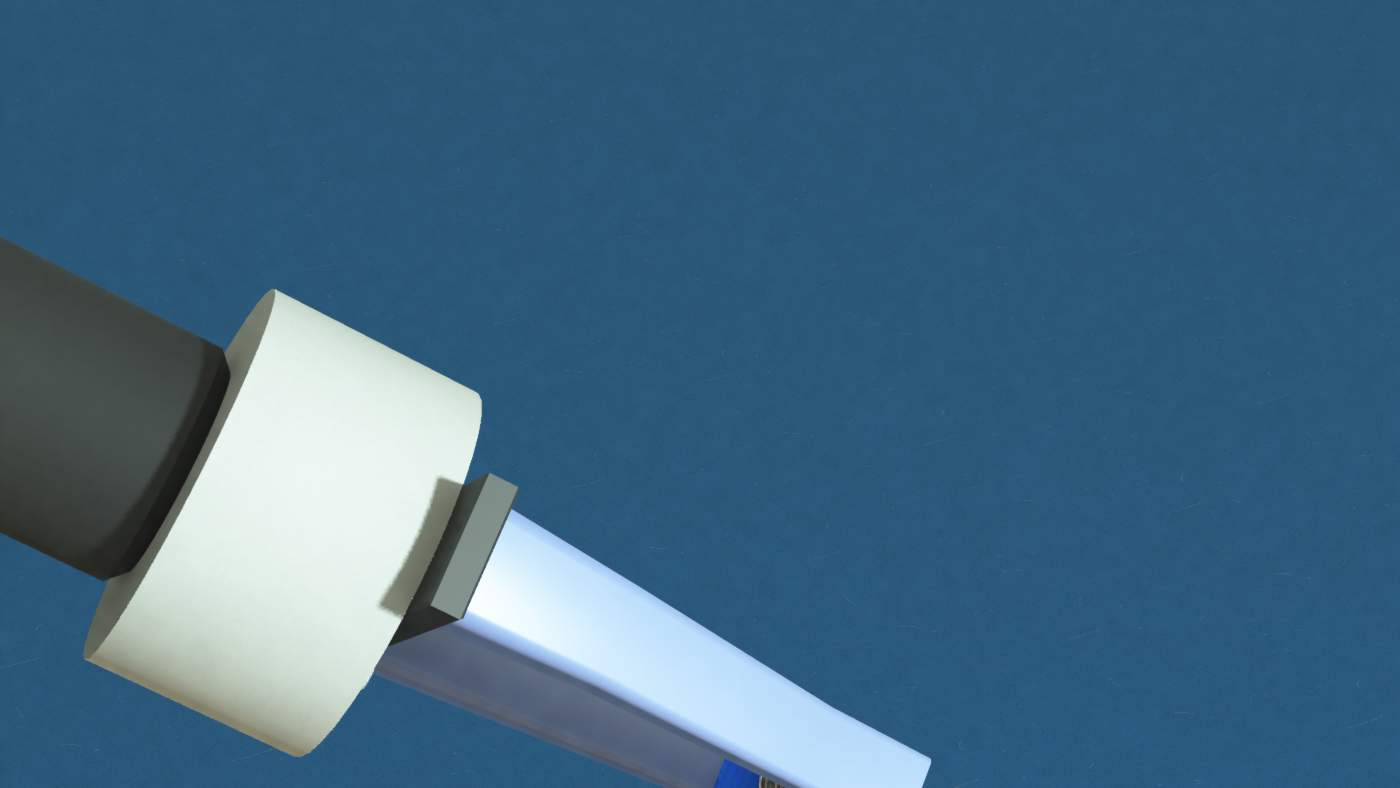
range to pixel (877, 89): 11.5 ft
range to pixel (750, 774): 1.6 ft
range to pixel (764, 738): 1.4 ft
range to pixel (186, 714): 7.3 ft
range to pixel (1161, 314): 9.6 ft
